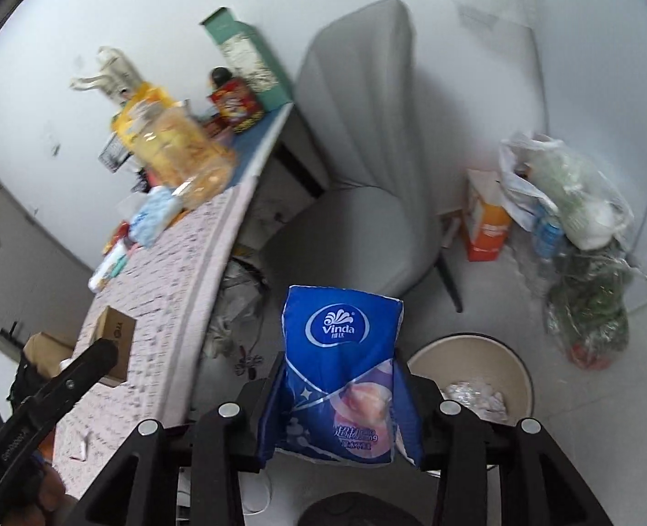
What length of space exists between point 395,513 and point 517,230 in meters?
0.865

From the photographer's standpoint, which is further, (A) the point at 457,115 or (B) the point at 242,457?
(A) the point at 457,115

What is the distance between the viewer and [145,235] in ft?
1.599

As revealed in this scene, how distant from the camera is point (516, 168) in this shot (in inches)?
25.04

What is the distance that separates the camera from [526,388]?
319 mm

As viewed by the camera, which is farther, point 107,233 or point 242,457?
point 107,233

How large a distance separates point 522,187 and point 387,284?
0.441 m

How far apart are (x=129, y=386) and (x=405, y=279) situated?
1.681ft

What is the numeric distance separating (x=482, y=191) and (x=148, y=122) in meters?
0.884

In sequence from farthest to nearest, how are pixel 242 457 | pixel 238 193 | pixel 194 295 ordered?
pixel 238 193, pixel 194 295, pixel 242 457

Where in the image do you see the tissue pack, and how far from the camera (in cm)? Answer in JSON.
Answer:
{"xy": [342, 372], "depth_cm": 9.9}

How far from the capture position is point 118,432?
22.8 cm

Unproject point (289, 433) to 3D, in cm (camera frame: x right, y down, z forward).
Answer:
(-1.4, 6.3, 9.1)

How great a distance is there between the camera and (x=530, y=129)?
674 mm

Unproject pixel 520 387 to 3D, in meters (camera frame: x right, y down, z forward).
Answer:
(0.326, 0.202, 0.350)

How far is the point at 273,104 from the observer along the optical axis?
686mm

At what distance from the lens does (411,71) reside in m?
0.327

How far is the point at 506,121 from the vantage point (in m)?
0.682
